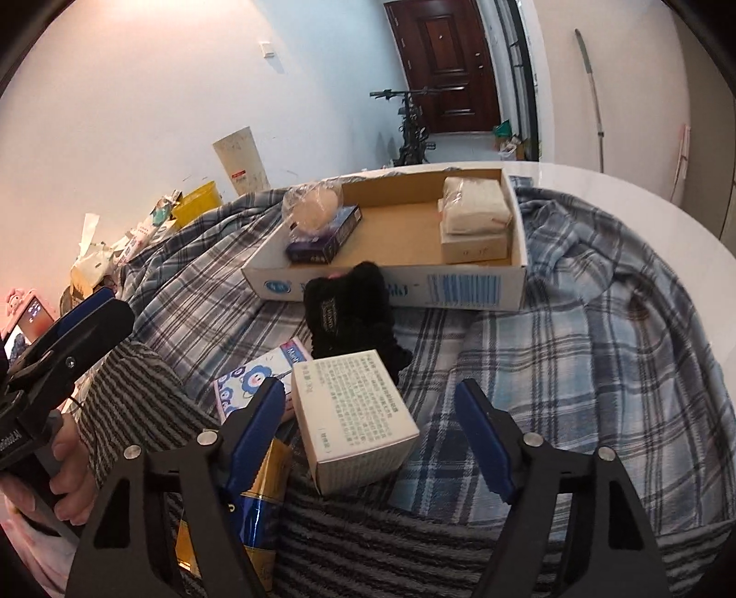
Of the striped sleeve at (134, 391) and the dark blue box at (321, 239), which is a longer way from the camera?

dark blue box

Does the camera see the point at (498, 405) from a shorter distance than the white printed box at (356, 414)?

No

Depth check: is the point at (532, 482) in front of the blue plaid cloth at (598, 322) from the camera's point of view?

Yes

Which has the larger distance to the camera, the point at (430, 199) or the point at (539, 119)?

point at (539, 119)

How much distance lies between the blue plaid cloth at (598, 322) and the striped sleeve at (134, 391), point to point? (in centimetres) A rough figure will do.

37

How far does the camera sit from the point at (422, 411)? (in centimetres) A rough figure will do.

15

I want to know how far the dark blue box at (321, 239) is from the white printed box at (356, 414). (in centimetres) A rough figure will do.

22

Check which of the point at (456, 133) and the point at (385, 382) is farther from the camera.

point at (456, 133)

